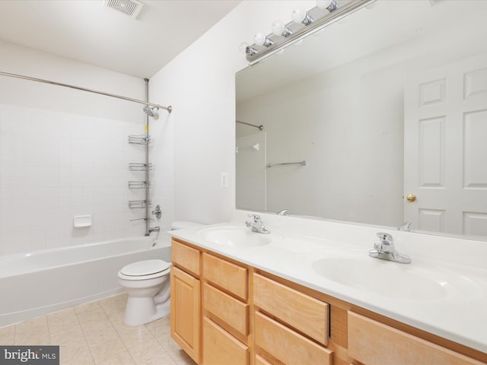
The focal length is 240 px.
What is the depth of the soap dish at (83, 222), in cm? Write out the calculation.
Endpoints: (73, 221), (91, 221)
True size ≈ 20.8 cm
Apparent size = 91 − 73 = 18 px
Distance from the camera = focal length × true size ÷ apparent size = 240 × 20.8 ÷ 18 = 277.3 cm
